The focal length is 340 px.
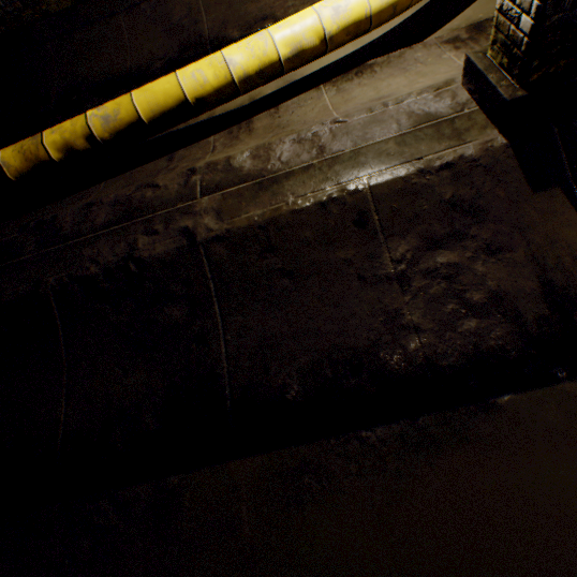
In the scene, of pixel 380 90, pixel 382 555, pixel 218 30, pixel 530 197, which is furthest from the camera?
pixel 218 30

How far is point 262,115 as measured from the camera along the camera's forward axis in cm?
362

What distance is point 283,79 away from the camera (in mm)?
4086

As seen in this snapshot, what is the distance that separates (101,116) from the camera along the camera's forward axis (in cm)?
336

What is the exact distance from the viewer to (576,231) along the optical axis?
2038 millimetres

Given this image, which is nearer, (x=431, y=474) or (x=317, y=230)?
(x=431, y=474)

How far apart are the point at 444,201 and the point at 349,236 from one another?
2.22 ft

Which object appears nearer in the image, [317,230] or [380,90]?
[317,230]

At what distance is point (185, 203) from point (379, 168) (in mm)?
1528

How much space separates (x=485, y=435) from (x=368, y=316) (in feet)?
3.02

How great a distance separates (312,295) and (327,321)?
0.21m

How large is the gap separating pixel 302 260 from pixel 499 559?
6.30ft

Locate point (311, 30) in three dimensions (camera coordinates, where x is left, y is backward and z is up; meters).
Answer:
(-0.22, -3.19, 2.47)

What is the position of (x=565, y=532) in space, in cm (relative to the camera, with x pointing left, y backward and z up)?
(-133, -160, -116)

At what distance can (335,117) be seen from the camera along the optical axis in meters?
2.86

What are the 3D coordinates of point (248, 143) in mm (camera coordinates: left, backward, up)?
(374, -3234, 1384)

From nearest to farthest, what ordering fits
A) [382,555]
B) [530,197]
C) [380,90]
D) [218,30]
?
[382,555] → [530,197] → [380,90] → [218,30]

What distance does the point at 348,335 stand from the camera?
87.3 inches

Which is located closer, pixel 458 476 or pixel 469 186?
pixel 458 476

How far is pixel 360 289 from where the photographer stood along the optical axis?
2.29m

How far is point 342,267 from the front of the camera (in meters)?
2.34

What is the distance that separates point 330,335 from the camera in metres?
2.25

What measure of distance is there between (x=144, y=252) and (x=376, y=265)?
1720 mm
